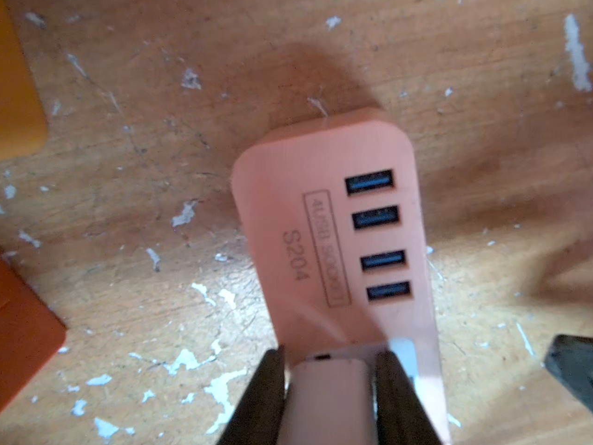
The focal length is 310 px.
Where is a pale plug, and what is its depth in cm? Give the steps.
Location: (328, 401)
Endpoints: (283, 416), (375, 416)
Span in pixels = 375 − 283 = 92 px
Real span ≈ 2.1 cm
Distance = focal length × real span / span in pixels = 310 × 2.1 / 92 = 7.1 cm
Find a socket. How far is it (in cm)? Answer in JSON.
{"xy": [339, 229], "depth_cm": 8.1}
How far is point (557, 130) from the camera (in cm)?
12.0
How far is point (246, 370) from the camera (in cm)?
13.3
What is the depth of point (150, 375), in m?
0.129
